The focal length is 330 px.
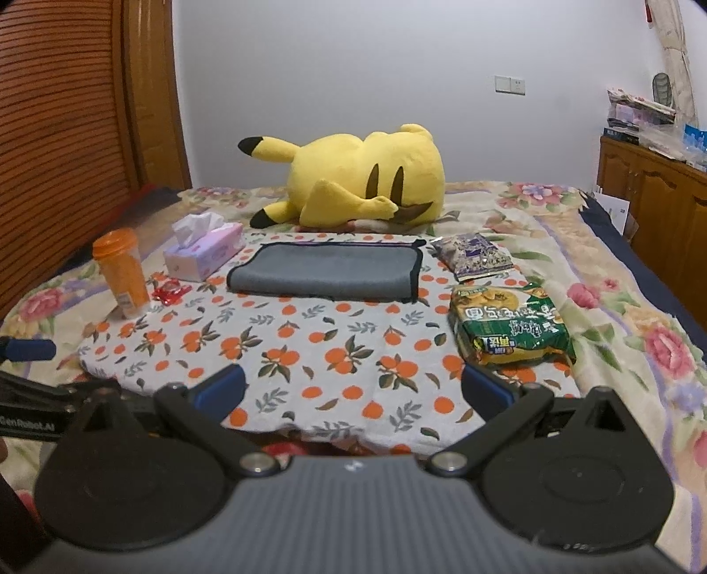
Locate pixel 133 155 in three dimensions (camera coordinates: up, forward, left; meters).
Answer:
(0.456, 0.862, 0.753)

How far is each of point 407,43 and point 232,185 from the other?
134.9cm

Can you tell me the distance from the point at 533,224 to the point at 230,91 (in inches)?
70.24

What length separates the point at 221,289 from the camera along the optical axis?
0.51 m

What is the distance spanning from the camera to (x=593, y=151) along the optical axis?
1.39 meters

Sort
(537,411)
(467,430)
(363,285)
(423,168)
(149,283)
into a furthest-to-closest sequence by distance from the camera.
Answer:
(423,168) > (149,283) > (363,285) > (467,430) > (537,411)

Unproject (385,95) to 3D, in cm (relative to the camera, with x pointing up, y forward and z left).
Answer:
(102.2, 150.7, -16.2)

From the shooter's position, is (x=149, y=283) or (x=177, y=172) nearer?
(x=149, y=283)

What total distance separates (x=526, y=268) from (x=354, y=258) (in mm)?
319

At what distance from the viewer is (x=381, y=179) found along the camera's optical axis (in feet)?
2.31

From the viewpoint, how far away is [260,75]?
4.997 feet

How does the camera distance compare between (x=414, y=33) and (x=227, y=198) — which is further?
(x=414, y=33)

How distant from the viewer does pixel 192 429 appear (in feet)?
0.21

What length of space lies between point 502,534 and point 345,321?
39.3 centimetres

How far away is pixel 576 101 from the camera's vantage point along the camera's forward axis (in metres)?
1.27

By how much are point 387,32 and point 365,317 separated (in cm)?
164.2

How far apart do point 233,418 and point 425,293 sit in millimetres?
316

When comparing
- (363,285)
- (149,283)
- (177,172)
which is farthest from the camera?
(177,172)

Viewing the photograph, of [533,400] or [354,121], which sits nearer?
[533,400]

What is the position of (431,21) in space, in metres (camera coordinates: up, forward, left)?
(1.389, 1.239, -0.403)

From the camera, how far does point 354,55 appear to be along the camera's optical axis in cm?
141.3

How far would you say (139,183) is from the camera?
3.011ft

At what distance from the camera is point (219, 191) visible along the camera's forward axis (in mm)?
1074
